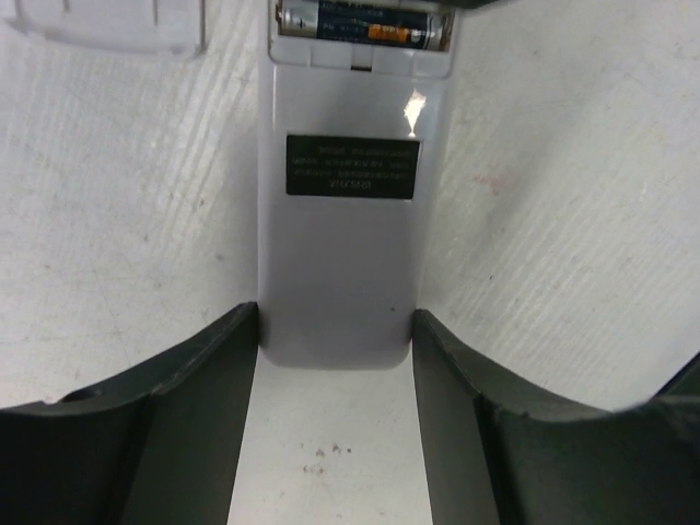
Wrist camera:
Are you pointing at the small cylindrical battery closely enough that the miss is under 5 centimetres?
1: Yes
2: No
2
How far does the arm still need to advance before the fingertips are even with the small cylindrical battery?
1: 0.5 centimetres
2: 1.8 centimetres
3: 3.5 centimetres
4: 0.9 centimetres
3
